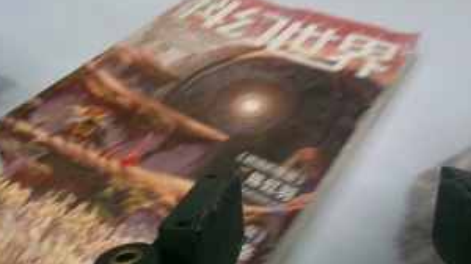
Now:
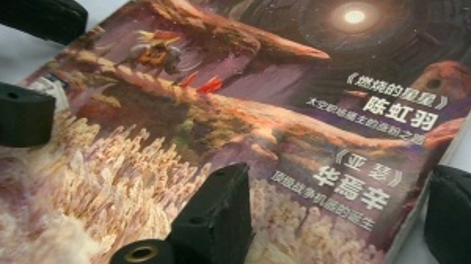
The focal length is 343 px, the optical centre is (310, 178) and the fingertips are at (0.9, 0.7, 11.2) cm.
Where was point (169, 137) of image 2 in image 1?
[92, 202]
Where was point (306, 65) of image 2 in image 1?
[209, 144]
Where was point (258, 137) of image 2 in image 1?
[164, 203]
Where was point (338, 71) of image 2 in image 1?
[232, 151]
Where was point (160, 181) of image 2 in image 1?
[81, 239]
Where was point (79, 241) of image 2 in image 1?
out of view
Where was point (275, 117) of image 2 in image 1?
[180, 187]
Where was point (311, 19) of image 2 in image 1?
[218, 106]
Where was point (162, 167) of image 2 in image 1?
[84, 227]
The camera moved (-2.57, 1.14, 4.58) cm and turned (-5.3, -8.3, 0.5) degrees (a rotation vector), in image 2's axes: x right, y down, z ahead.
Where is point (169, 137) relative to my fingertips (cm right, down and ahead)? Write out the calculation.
In image 1: (92, 202)
Lens distortion: small
Without the rotation = (92, 202) rotated by (5.3, 8.3, -0.5) degrees = (157, 171)
Parallax in y = 171 - 137 = 34 px
Pixels from centre = 171 - 178 = -7 px
Depth = (focal length * move down - pixels from centre * move ahead) / parallax = (343 * 1.14 - (-7) * 4.58) / 34 = (391.02 - (-32.06)) / 34 = 423.08 / 34 = 12.4 cm
Right of the camera = (x - centre x) * depth / focal length = (169 - 310) * 12.4 / 343 = -5.1 cm
Down from the camera = (y - centre y) * depth / focal length = (137 - 178) * 12.4 / 343 = -1.5 cm
From the fingertips = (right, down, depth) - fingertips = (-5.1, -1.5, 12.4) - (0.9, 0.7, 11.2) = (-6.0, -2.2, 1.2) cm
If I closed now, would that point be between the fingertips? no
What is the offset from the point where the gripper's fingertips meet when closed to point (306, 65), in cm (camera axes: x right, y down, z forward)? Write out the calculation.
In image 1: (209, 144)
Lens distortion: small
Without the rotation = (209, 144) rotated by (5.3, 8.3, -0.5) degrees = (260, 114)
Parallax in y = 114 - 65 = 49 px
Pixels from centre = 114 - 178 = -64 px
Depth = (focal length * move down - pixels from centre * move ahead) / parallax = (343 * 1.14 - (-64) * 4.58) / 49 = (391.02 - (-293.12)) / 49 = 684.14 / 49 = 14.0 cm
Right of the camera = (x - centre x) * depth / focal length = (306 - 310) * 14.0 / 343 = -0.2 cm
Down from the camera = (y - centre y) * depth / focal length = (65 - 178) * 14.0 / 343 = -4.6 cm
From the fingertips = (right, down, depth) - fingertips = (-0.2, -4.6, 14.0) - (0.9, 0.7, 11.2) = (-1.1, -5.3, 2.8) cm
If I closed now, would that point be between the fingertips? no
